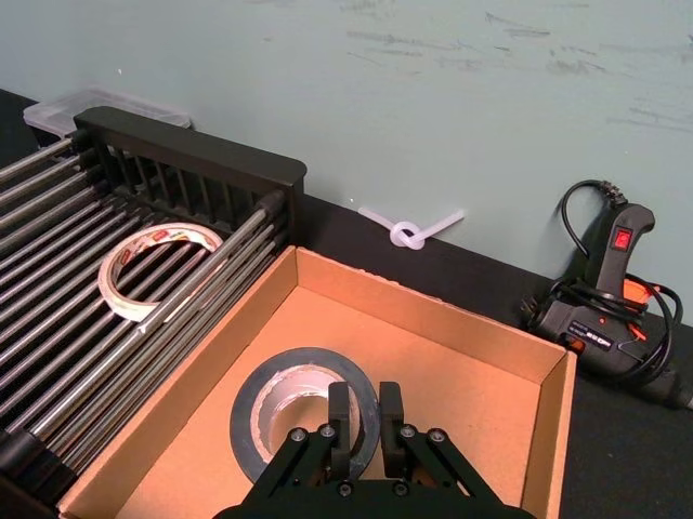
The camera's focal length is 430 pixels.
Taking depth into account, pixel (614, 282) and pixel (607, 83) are 4.7 in apart.
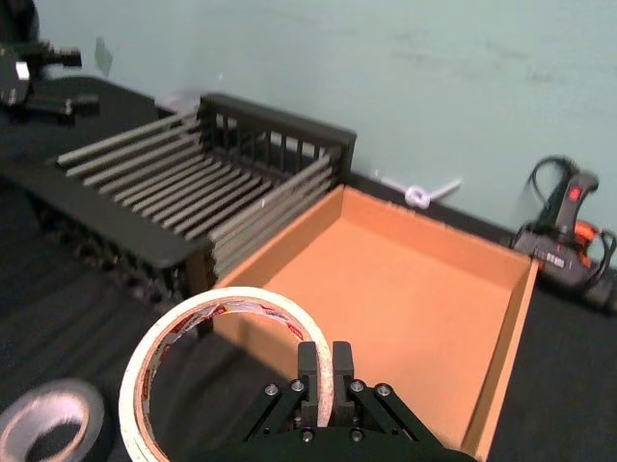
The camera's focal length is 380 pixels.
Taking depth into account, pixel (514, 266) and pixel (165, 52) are 24.8 in apart.
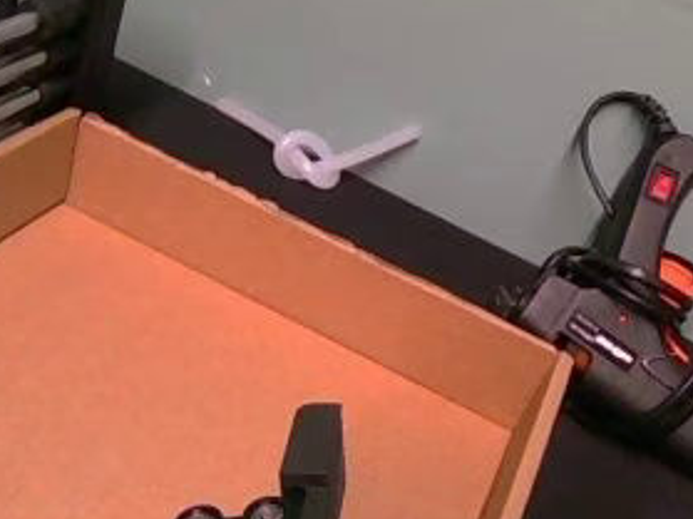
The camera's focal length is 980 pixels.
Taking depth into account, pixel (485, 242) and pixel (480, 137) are 2.0 in apart.
